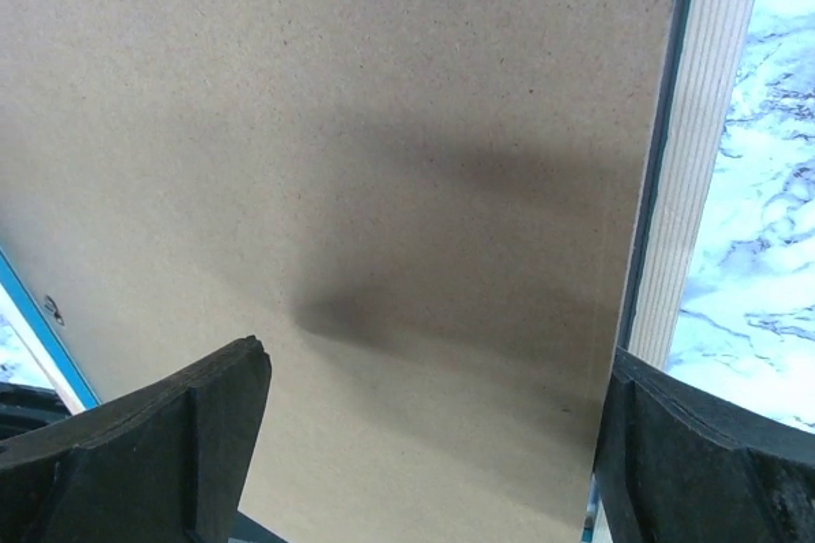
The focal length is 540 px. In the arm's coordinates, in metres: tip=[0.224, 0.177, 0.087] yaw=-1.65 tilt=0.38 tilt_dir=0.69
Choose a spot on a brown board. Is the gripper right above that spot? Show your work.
Brown board: pixel (362, 160)
Going straight down, the gripper lands at: (418, 350)
Error right in the image ~ -0.009 m
Error up in the image ~ 0.056 m
Image right, in the arm's axes = (cos(yaw), sin(yaw)) = (cos(-1.65), sin(-1.65)) = (-0.079, -0.997)
Image up, in the arm's axes = (-sin(yaw), cos(yaw)) = (0.997, -0.079)
Move = error right * image right + error up * image up = -0.009 * (-0.079, -0.997) + 0.056 * (0.997, -0.079) = (0.057, 0.005) m
Target = tip + move = (0.224, 0.177) + (0.057, 0.005) = (0.281, 0.182) m
Distance to move = sqrt(0.057**2 + 0.005**2) = 0.057 m
Lined up (within 0.02 m)? 0.057 >= 0.02, so no
